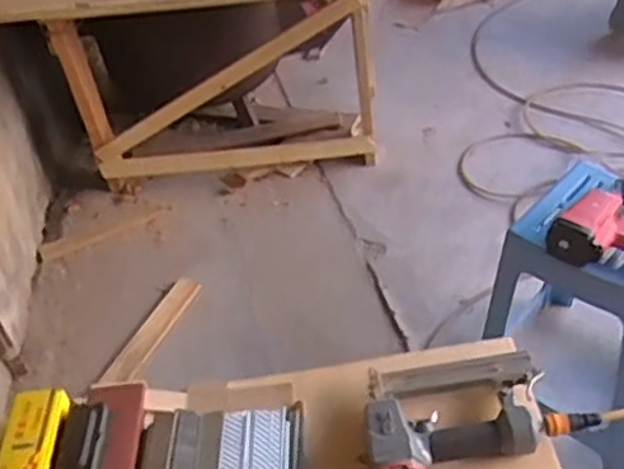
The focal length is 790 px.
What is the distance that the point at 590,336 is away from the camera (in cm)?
168.7

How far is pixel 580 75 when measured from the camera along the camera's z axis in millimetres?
2201

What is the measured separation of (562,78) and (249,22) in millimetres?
893

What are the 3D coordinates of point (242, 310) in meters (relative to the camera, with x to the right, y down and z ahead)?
(-0.165, 0.181, 1.890)

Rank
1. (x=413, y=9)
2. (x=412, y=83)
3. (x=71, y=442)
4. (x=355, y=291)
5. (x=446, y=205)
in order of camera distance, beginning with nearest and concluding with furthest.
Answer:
(x=71, y=442) → (x=355, y=291) → (x=446, y=205) → (x=412, y=83) → (x=413, y=9)

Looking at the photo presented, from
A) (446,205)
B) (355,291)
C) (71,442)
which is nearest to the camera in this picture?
(71,442)

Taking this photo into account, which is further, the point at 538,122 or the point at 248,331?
the point at 538,122

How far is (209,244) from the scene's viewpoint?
1.91 metres

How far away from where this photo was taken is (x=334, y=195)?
81.35 inches

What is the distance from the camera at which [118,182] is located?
2.15m

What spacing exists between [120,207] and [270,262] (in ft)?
1.67

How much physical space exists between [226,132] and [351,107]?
0.37 metres

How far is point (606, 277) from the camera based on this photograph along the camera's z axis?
123.5 cm

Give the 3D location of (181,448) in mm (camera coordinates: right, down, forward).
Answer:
(-152, 249, 927)

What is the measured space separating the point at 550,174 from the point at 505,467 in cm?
129.8

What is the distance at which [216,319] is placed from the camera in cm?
189.3

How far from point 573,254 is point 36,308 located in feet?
4.16

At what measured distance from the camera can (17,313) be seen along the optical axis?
6.158 feet

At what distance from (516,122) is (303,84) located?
0.62 metres

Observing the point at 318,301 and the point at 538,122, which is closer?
the point at 318,301

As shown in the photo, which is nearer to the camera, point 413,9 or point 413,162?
point 413,162

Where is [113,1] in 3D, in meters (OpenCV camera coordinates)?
(-0.413, -0.486, 1.706)

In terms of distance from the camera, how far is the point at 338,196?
2.06 metres
